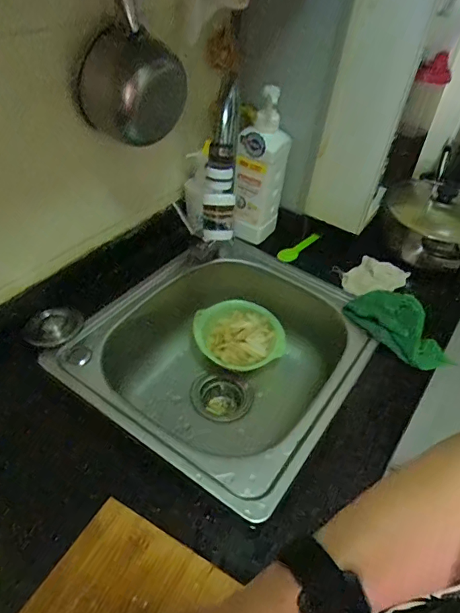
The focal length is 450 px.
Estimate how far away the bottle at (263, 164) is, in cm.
83.0
